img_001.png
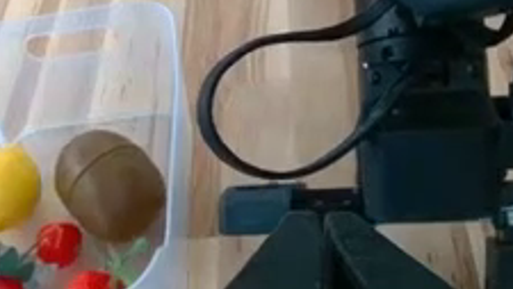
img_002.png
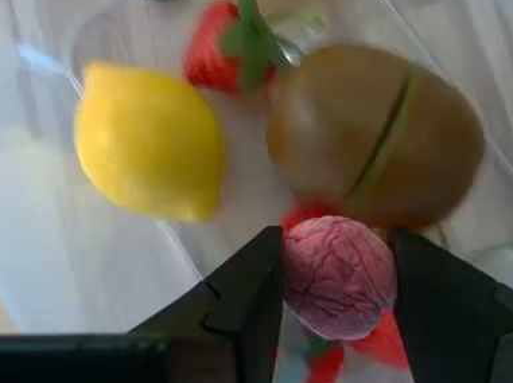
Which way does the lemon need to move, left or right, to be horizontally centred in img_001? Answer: right
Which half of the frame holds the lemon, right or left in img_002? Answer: left
